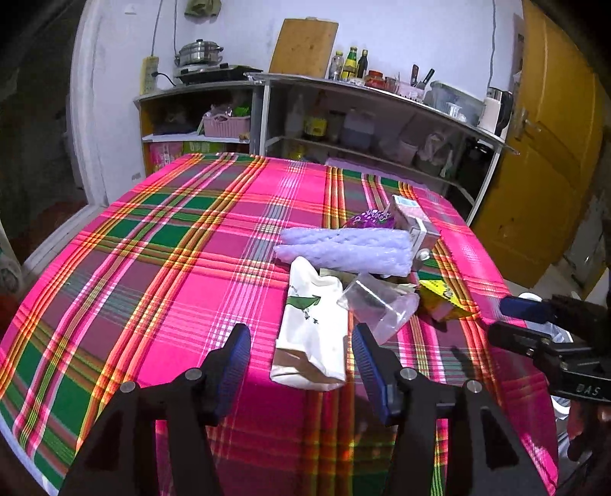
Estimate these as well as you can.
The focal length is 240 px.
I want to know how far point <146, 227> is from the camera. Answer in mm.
230 millimeters
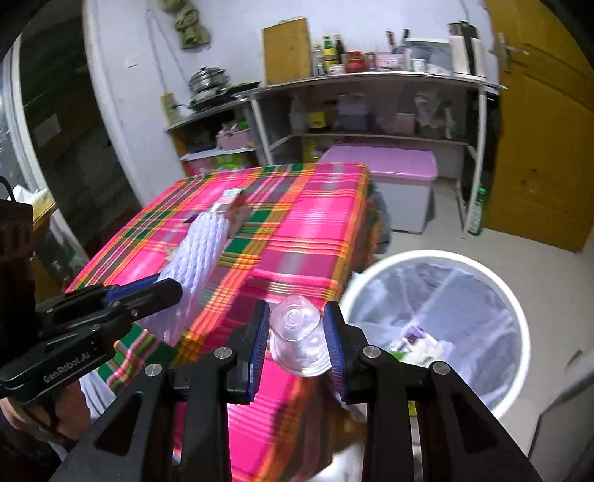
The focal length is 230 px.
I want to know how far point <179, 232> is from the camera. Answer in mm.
416 millimeters
